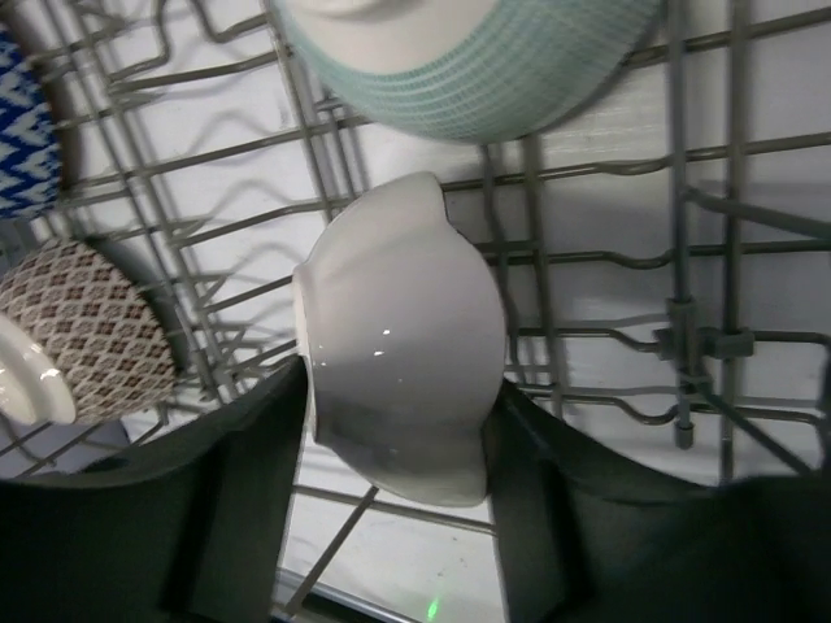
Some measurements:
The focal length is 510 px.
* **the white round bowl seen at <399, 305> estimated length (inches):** 3.4
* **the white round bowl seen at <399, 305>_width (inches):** 2.0
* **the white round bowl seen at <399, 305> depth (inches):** 4.7
